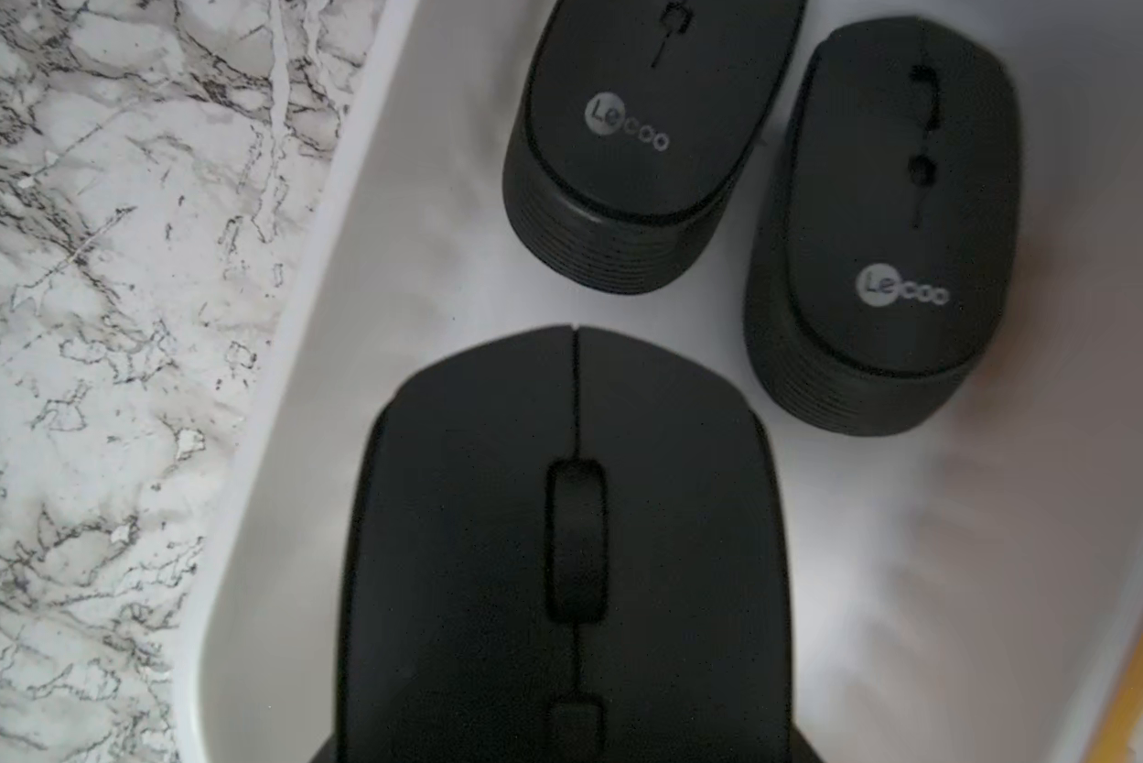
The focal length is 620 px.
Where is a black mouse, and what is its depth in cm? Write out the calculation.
Position in the image: (676, 16)
Endpoints: (542, 36), (756, 135)
Size in pixels = sqrt((756 - 542)^2 + (135 - 36)^2) = 236 px
True size ≈ 5.5 cm
Depth = focal length * true size / size in pixels = 620 * 5.5 / 236 = 14.4 cm
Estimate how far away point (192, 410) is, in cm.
18.3
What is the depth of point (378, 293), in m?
0.14
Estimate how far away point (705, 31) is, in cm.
14.6
